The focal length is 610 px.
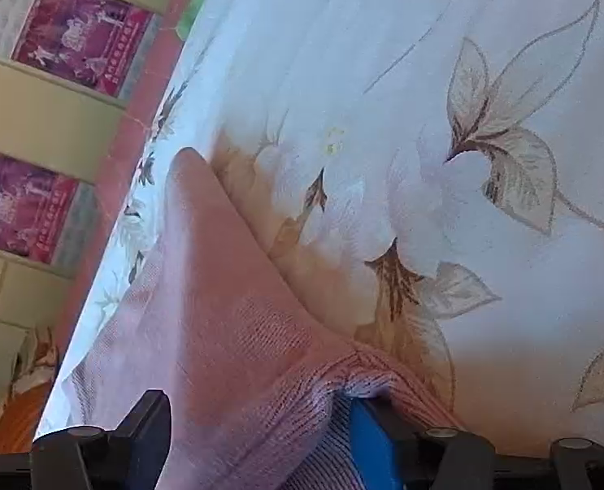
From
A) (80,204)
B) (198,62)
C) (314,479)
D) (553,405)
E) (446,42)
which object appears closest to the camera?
(553,405)

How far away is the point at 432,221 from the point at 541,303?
0.05 metres

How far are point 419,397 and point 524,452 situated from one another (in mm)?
31

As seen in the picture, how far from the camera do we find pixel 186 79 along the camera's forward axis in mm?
431

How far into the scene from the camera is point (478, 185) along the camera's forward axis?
16.5 cm

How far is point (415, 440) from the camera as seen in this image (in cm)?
10.1

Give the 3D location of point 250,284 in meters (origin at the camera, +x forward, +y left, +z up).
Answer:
(0.212, 0.018, -0.014)

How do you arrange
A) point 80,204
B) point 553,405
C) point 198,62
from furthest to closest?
point 80,204, point 198,62, point 553,405

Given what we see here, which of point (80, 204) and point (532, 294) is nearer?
point (532, 294)

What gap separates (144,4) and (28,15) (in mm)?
477

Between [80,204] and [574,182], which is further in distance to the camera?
[80,204]

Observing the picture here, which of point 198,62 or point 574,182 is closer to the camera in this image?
point 574,182

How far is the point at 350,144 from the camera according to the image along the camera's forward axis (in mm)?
226

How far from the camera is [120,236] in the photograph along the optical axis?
45.1 cm

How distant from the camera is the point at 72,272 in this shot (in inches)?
98.08

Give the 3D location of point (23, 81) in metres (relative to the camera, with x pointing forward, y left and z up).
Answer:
(2.197, 1.103, 0.661)

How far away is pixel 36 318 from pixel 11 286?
18.3 cm

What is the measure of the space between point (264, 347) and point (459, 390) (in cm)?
5.8

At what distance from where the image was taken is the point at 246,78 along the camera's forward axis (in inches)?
13.04

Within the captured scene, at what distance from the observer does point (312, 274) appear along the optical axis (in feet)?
0.71

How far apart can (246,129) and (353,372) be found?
0.19 meters

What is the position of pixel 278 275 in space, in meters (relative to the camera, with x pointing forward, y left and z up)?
(0.219, 0.008, -0.011)

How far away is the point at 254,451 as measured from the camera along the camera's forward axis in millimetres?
152
